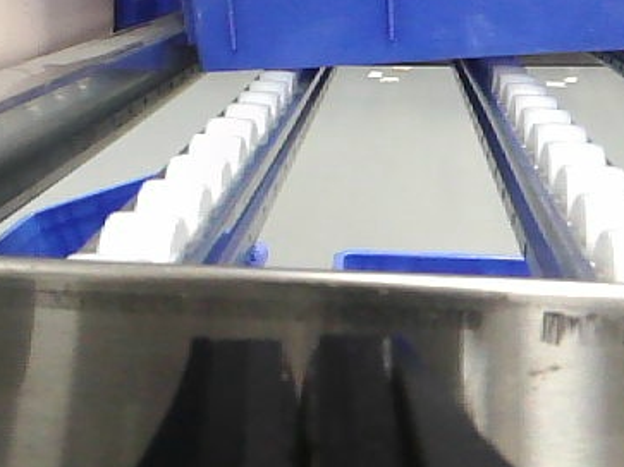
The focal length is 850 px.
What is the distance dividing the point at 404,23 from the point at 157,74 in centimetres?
15.8

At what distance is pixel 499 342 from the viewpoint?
6.56 inches

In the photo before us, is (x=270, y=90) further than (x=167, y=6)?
No

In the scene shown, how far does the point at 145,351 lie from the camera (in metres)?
0.17

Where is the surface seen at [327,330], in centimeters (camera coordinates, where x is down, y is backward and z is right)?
(1.9, -16.7, 0.3)

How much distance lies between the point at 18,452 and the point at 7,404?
1.1 cm

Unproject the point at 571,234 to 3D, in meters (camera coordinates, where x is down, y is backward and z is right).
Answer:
(0.000, -0.294, 0.088)

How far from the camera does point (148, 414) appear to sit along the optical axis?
175 millimetres

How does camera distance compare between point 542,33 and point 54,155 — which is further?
point 542,33

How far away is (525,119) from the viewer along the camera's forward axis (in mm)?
419

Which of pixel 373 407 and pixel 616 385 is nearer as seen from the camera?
pixel 373 407

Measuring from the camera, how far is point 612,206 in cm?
28.9

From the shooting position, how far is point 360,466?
0.300ft

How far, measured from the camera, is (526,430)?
0.17m

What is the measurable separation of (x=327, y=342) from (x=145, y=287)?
0.07 meters

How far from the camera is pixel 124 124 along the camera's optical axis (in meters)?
0.47

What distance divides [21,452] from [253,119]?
0.26m

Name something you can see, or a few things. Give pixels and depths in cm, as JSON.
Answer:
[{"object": "rail", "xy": [289, 308], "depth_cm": 16.8}]
